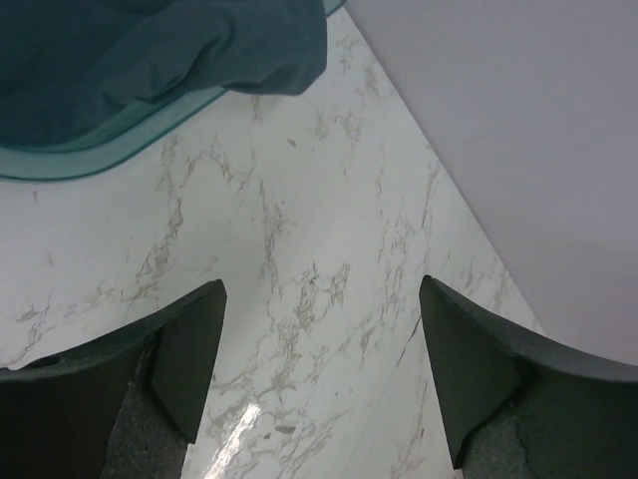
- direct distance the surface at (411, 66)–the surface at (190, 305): 0.441 m
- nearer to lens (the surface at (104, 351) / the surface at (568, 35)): the surface at (104, 351)
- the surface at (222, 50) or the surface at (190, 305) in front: the surface at (190, 305)
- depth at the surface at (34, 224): 0.267 m
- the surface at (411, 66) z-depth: 0.463 m
